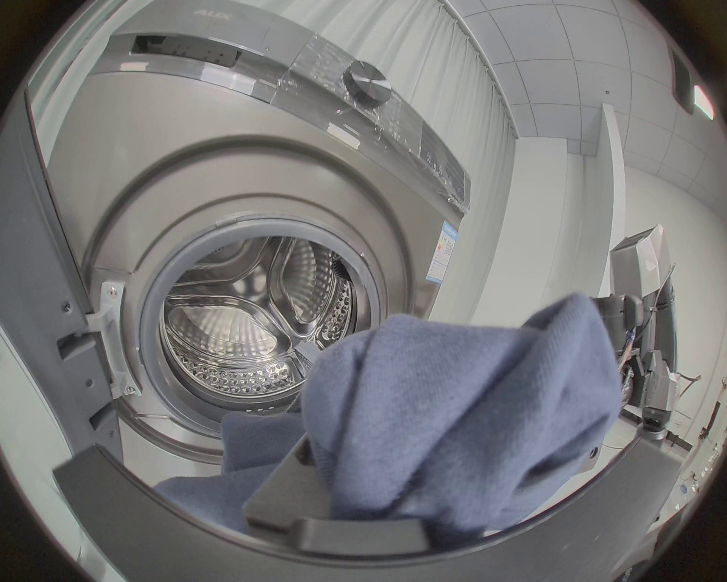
> Find the distance between the surface at (523, 241) and the surface at (248, 184). Measure in cm. Number only.
263
> Estimate the distance that separates the surface at (480, 255) and the surface at (489, 295). Measure in cm. Number only.
60
> Range to the surface at (489, 295)? Measure in cm. Number only.
208
> camera to the surface at (523, 241) distance pls
Measure in cm. Number only.
185
> Estimate the distance between the camera and the surface at (490, 260). Measure in cm. Number only.
202
